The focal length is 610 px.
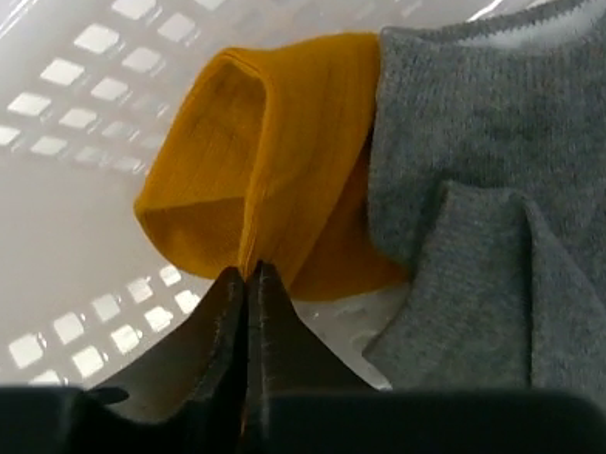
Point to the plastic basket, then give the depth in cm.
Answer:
(6, 135), 12.3 cm

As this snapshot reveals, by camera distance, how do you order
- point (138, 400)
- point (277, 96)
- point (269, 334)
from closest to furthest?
point (138, 400)
point (269, 334)
point (277, 96)

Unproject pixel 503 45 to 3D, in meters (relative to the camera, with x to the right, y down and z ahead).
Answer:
(0.051, -0.046, 0.155)

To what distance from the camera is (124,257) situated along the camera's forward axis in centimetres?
17.7

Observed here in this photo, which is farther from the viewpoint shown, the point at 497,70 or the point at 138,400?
the point at 497,70

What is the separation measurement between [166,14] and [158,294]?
9.4 centimetres

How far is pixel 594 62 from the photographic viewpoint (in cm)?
15.2

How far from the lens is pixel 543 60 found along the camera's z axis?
0.15 m

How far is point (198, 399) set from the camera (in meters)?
0.07

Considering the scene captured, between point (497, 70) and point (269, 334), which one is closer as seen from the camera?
point (269, 334)

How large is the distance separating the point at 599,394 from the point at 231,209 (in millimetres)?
104

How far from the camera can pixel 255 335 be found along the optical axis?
0.327 ft

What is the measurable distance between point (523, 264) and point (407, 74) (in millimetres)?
55

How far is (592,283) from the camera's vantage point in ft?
0.54

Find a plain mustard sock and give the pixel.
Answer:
(269, 158)

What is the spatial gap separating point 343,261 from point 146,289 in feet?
0.20

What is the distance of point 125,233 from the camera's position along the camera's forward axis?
175 millimetres

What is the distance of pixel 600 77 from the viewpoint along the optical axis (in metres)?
0.15

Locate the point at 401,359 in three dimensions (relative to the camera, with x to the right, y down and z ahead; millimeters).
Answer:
(27, 36, 171)
